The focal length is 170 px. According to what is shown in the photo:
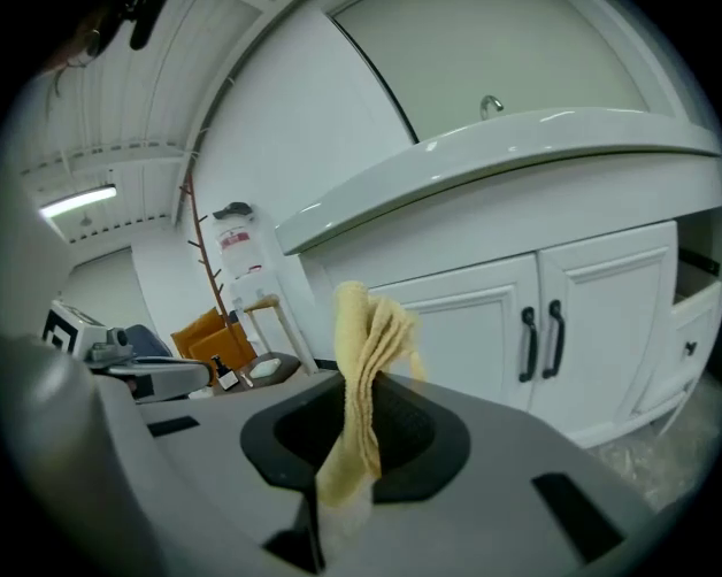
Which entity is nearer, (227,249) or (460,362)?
(460,362)

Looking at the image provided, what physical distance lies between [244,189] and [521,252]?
1.55 meters

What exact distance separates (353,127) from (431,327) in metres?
0.86

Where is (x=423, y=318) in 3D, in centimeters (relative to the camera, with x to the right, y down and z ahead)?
(9.0, 4.4, 24.1)

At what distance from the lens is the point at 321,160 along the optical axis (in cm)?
72.5

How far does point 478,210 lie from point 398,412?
208 millimetres

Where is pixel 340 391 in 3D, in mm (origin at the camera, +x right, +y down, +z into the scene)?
(-12, 59, 92)

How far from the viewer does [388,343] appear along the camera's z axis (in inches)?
3.85

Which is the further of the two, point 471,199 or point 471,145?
point 471,199

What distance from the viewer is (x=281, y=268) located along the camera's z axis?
1096 mm

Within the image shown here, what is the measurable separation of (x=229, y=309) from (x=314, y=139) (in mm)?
2074

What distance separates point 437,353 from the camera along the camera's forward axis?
0.25 meters

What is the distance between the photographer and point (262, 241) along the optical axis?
110.9 centimetres

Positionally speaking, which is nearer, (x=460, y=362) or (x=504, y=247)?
(x=504, y=247)

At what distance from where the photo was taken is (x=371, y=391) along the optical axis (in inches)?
3.75

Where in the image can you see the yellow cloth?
(367, 353)

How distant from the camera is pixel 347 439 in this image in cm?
8.9

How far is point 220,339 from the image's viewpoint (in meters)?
1.29
